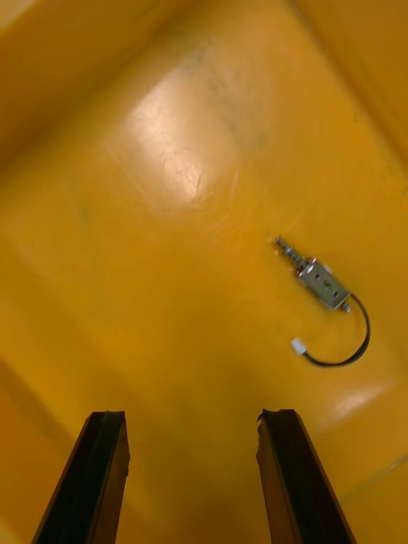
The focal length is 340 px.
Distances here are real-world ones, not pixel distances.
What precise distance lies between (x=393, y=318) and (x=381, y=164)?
0.094 m

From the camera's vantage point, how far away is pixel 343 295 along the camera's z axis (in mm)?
189

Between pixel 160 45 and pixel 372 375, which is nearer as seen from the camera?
pixel 160 45

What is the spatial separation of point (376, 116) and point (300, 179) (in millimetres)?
56

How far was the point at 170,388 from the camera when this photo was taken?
21.0cm

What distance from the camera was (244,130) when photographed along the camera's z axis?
0.194 m

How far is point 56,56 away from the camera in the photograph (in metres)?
0.162

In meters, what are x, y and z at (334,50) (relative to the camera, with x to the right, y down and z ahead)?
(0.078, -0.121, 0.187)

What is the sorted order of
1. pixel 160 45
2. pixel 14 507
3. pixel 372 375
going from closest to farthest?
pixel 14 507
pixel 160 45
pixel 372 375

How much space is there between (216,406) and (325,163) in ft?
0.536

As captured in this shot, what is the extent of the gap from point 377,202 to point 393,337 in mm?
84

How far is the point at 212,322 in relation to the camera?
0.206 metres

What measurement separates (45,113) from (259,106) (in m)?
0.122

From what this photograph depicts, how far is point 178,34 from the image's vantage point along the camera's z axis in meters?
0.188

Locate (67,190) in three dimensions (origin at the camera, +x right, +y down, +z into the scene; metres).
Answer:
(-0.076, -0.043, 0.197)

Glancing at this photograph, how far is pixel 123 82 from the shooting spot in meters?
0.191

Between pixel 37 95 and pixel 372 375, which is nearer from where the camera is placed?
pixel 37 95

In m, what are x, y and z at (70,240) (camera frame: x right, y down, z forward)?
(-0.076, -0.014, 0.201)

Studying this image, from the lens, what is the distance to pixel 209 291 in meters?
0.204

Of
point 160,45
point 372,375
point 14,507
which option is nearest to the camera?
point 14,507

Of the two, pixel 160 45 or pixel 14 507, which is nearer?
pixel 14 507

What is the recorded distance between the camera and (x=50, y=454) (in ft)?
0.640

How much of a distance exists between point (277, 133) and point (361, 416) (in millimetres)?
185
